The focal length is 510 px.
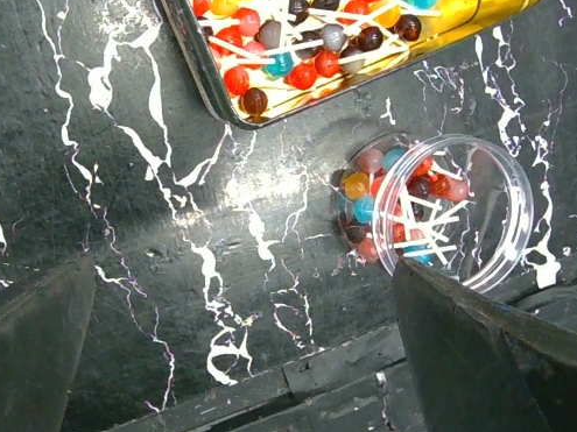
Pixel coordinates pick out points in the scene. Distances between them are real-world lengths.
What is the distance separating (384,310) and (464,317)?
22.6cm

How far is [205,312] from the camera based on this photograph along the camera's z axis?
288mm

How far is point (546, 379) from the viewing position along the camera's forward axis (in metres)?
0.077

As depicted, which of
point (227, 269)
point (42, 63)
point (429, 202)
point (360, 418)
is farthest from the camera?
point (360, 418)

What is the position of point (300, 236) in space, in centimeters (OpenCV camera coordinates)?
(0.6, 1.2, 29.6)

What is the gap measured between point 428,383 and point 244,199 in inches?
6.82

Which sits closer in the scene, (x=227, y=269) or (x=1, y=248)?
(x=1, y=248)

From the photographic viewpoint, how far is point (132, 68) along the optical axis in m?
0.247

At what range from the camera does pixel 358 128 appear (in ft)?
0.960

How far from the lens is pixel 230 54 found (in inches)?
9.74

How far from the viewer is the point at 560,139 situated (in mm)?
338

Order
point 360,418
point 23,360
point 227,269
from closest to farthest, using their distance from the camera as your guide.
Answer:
1. point 23,360
2. point 227,269
3. point 360,418

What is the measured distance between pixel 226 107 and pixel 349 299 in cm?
15.4

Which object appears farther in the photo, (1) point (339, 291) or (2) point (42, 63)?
(1) point (339, 291)

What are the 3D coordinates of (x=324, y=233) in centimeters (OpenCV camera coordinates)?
(2.1, 1.0, 30.0)

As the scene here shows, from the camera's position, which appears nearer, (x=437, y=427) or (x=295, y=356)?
(x=437, y=427)

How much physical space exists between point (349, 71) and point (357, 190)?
0.065 metres

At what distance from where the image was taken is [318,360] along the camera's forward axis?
0.325m

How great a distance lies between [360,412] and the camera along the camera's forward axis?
34.1 cm

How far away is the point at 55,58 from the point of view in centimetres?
23.5

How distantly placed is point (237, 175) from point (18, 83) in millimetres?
119

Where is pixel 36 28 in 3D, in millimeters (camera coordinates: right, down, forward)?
(-121, -90, 230)

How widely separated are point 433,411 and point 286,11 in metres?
0.203
